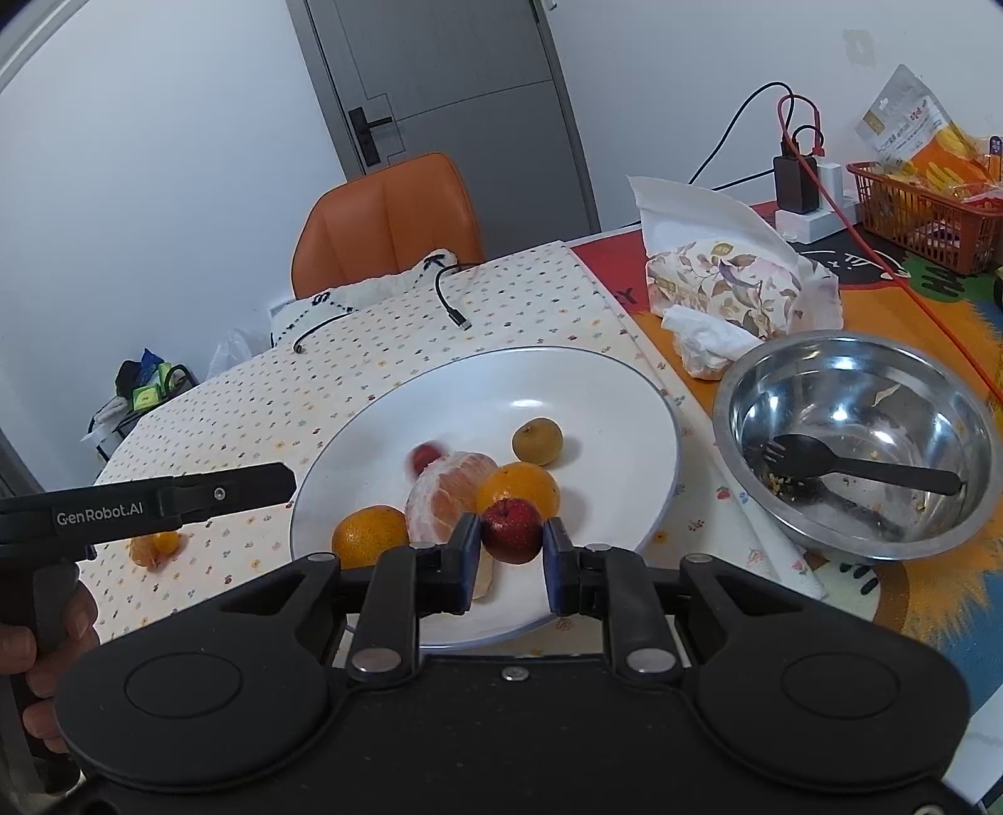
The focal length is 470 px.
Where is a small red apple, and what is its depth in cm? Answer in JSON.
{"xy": [509, 525], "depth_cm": 12.6}
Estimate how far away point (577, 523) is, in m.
0.223
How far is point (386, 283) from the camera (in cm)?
90.8
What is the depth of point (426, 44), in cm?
127.9
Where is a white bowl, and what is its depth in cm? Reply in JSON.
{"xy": [614, 471], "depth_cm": 23.4}
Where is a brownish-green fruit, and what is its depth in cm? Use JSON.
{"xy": [538, 442], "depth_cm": 25.1}
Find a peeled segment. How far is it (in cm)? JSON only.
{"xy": [444, 491], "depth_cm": 21.3}
